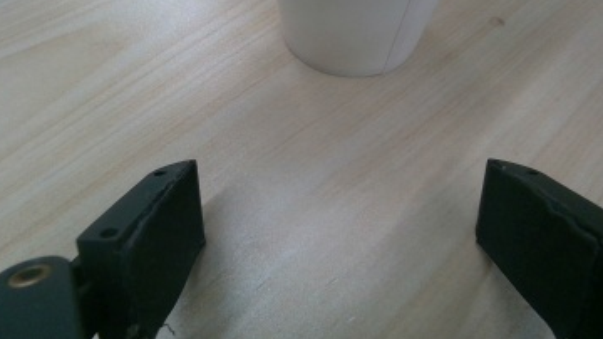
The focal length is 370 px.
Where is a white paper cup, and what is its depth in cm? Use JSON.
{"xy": [357, 2], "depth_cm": 10.3}
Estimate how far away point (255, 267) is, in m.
0.099
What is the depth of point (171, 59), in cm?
13.6
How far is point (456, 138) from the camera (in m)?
0.119
